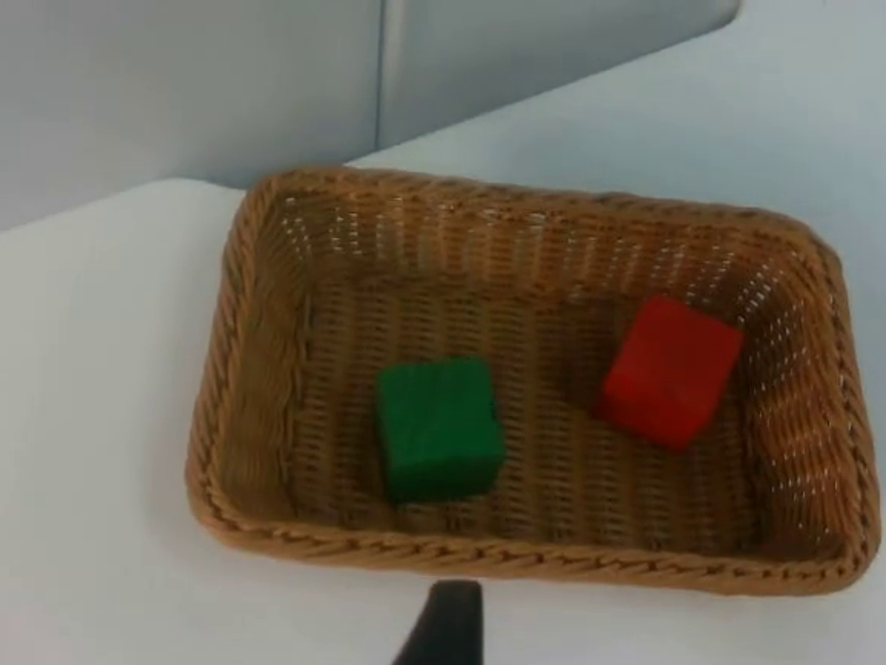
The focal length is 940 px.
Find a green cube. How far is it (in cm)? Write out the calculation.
Pixel: (439, 429)
Endpoints: (432, 361), (447, 500)
Apparent span = √((447 − 432)² + (500 − 361)²) = 140 px
True span ≈ 6.5 cm
Depth = focal length × true span / apparent span = 940 × 6.5 / 140 = 43.6 cm
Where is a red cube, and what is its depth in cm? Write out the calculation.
Pixel: (671, 370)
Endpoints: (641, 436), (698, 310)
Apparent span = √((698 − 641)² + (436 − 310)²) = 138 px
True span ≈ 6.6 cm
Depth = focal length × true span / apparent span = 940 × 6.6 / 138 = 45.0 cm
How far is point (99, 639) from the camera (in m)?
0.407
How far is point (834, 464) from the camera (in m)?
0.423
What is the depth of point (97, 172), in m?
0.487
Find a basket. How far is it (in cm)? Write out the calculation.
Pixel: (524, 558)
Endpoints: (207, 354), (866, 414)
Apparent span = √((866 − 207)² + (414 − 354)²) = 662 px
True span ≈ 29.2 cm
Depth = focal length × true span / apparent span = 940 × 29.2 / 662 = 41.5 cm
